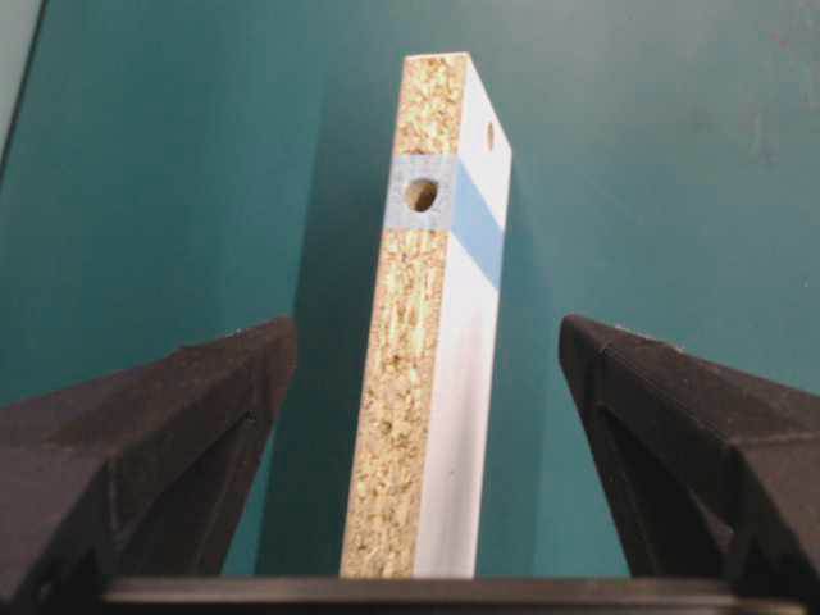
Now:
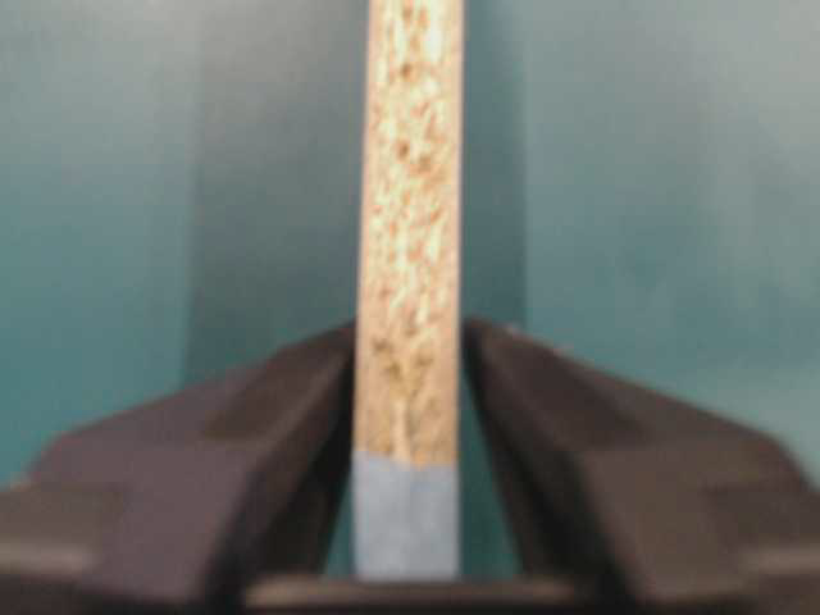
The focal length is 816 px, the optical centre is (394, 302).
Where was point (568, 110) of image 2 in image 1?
out of view
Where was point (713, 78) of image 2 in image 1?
out of view
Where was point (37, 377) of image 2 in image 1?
out of view
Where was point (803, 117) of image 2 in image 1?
out of view
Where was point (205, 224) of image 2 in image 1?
out of view
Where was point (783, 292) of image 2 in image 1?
out of view
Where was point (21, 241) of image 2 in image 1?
out of view
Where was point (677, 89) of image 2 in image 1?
out of view
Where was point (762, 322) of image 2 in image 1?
out of view
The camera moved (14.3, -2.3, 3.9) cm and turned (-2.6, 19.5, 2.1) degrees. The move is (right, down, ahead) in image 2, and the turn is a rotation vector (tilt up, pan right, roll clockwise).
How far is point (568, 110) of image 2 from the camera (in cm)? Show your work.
In image 1: out of view, so can't triangulate
Estimated depth: about 18.9 cm
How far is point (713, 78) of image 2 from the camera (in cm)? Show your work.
In image 1: out of view, so can't triangulate
Estimated depth: about 19.1 cm
